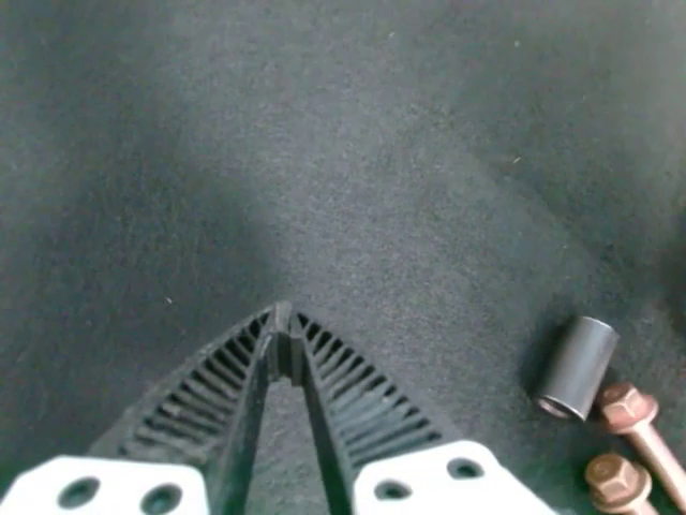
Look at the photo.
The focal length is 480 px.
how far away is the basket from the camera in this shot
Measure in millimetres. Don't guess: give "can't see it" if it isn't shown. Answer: can't see it
What distance is the spot at column 517, row 299 from the camera at? Measure in millimetres. Answer: 178 mm
What's the as-the-crow-flies distance from the spot at column 310, row 397 to the loose sleeve near column 578, row 368? Measure in millimetres. Don't guess: give "can't see it" if it isn't shown. Answer: 103 mm
I need the actual distance from the spot at column 4, row 387 to the spot at column 306, row 194, not the on-screen one. Measure in millimetres. Answer: 111 mm
